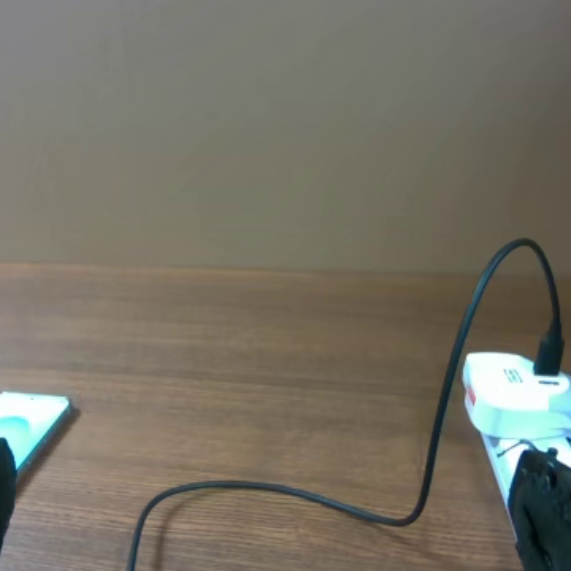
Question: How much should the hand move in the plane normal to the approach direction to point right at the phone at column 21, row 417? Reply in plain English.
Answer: It's 183 mm to the left and 178 mm down.

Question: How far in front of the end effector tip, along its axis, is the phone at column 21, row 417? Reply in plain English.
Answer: Something like 232 mm.

